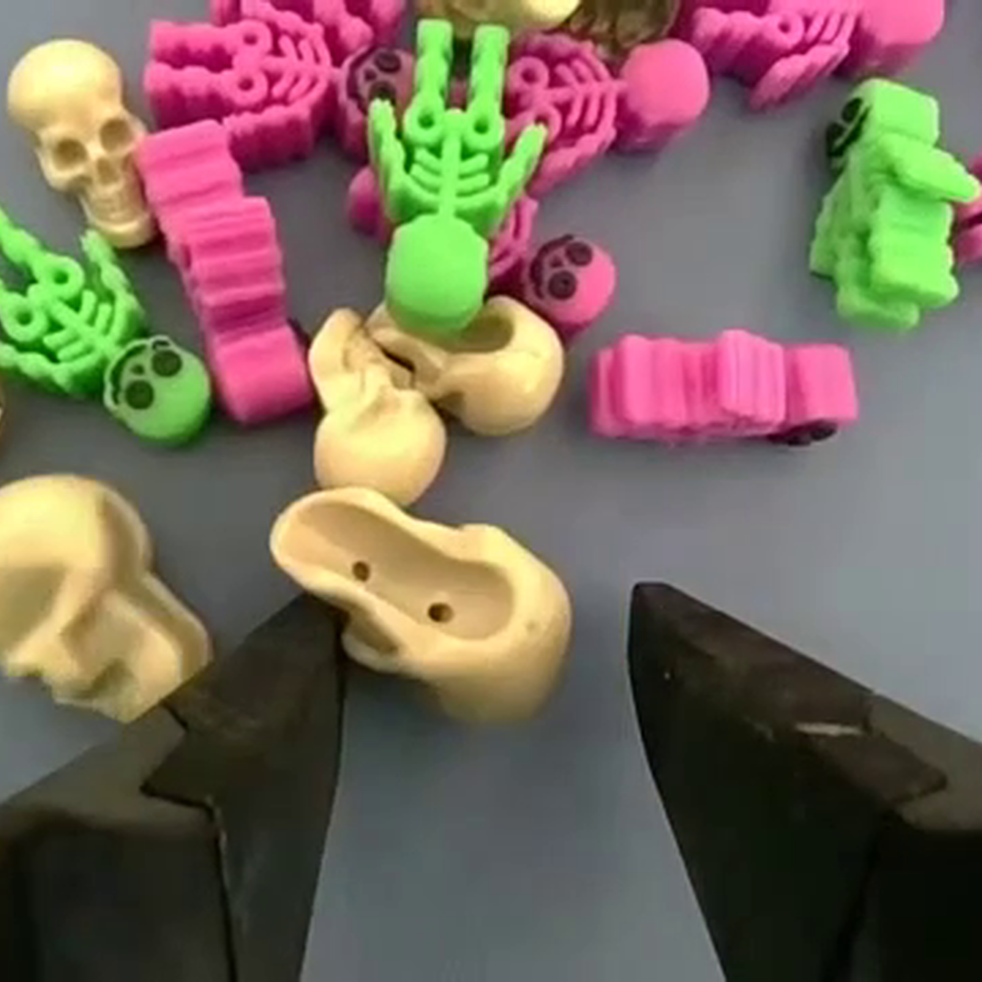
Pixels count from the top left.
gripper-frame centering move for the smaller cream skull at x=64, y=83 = Left: 1.9 in; up: 2.5 in.
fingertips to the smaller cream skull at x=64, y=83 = 3.2 in.
